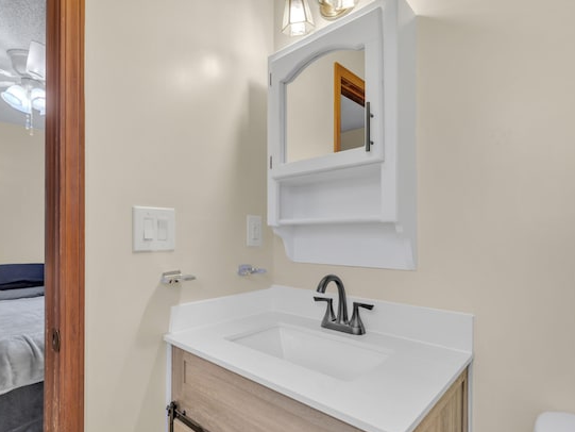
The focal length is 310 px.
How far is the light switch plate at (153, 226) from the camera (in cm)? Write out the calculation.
Edge pixels: (153, 206), (153, 251)
Physical size ≈ 14.2 cm
Size in pixels = 251 − 206 = 45 px
Depth = focal length × physical size ÷ size in pixels = 310 × 14.2 ÷ 45 = 97.8 cm
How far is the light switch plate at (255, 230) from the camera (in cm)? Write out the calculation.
Edge pixels: (254, 215), (254, 246)
Physical size ≈ 13.2 cm
Size in pixels = 246 − 215 = 31 px
Depth = focal length × physical size ÷ size in pixels = 310 × 13.2 ÷ 31 = 132.0 cm
